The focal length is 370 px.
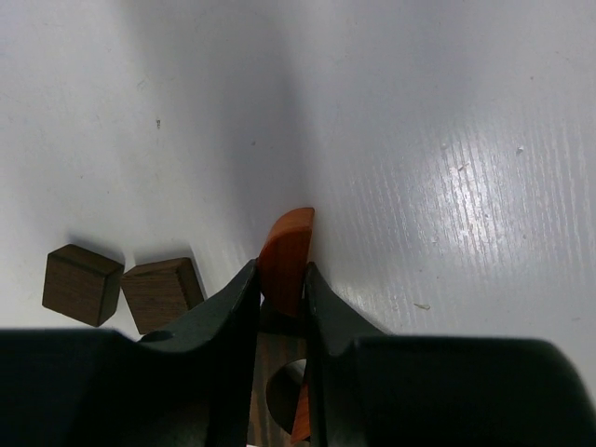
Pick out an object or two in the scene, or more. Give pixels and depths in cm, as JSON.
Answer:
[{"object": "reddish-brown block", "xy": [287, 251], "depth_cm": 13.2}]

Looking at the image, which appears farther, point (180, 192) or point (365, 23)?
point (180, 192)

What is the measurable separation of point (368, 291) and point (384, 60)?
0.093m

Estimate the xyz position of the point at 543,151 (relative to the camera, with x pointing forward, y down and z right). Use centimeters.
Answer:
(13.3, -2.8, 9.1)

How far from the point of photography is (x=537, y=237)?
0.467 ft

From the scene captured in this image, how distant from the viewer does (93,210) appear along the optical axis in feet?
0.554

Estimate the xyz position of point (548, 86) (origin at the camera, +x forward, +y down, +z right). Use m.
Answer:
(0.127, -0.049, 0.089)

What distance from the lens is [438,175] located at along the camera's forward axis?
0.464ft

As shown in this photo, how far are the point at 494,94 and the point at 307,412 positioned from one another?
0.446ft

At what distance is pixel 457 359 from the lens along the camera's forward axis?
0.033 m

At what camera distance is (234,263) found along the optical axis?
166mm

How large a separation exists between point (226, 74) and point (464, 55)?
0.288ft

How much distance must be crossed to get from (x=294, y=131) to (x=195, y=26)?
0.055 metres

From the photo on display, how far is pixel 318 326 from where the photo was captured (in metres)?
0.084

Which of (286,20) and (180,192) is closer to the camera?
(286,20)

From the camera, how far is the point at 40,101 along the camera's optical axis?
0.157 m

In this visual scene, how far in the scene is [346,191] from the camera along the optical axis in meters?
0.149

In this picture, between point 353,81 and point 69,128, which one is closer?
point 353,81
